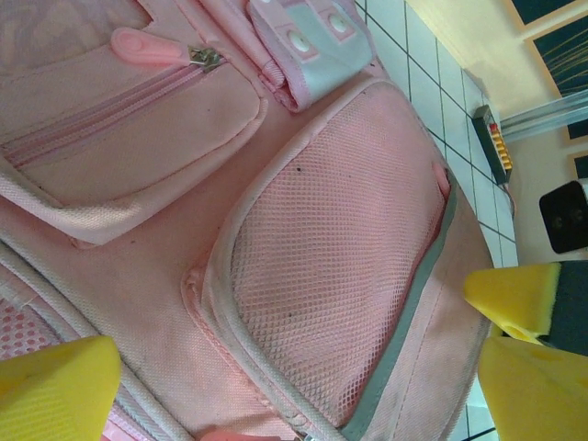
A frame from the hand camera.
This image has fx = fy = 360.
The bag at pixel column 145, row 165 sits toward which compass direction, east or west, if this photo was taken with the camera level and looking north?
Answer:
west
Is the claim 'the bag at pixel column 145, row 165 is not on the left side of the photo' correct?
Answer:
no
